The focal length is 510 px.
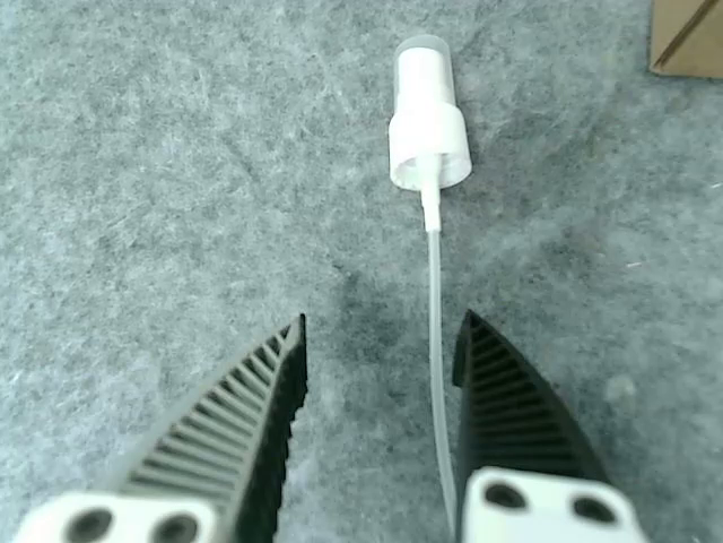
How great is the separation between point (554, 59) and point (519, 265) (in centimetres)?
7.0

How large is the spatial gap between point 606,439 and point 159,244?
15.4 centimetres

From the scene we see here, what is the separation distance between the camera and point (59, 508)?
74mm

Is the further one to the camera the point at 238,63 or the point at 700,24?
the point at 238,63

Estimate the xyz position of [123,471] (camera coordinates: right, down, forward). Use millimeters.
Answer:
(-40, 33, 86)

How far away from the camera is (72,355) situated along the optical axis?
0.567 ft

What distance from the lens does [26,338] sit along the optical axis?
17.6 cm

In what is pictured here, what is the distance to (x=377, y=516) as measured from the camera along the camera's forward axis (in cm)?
15.2

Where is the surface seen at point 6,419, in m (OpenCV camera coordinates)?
(-0.120, 0.048, 0.171)

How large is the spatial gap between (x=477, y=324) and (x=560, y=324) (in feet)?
0.132

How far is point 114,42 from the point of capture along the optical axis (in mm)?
192

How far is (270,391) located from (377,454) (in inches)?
2.52

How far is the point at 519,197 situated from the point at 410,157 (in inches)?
1.49

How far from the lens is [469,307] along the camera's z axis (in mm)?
157

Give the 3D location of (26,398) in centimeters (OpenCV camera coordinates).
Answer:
(-11.3, 4.1, 17.2)

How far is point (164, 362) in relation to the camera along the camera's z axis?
16.8 cm

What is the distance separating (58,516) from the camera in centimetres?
7.3

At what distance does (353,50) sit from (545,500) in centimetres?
15.6

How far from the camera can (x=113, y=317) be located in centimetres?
17.3
